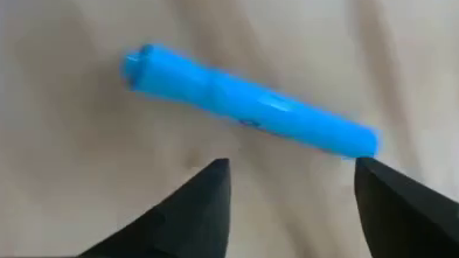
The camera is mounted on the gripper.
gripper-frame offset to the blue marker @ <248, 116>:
left: 1.7 centimeters, up: 0.3 centimeters and forward: 4.3 centimeters
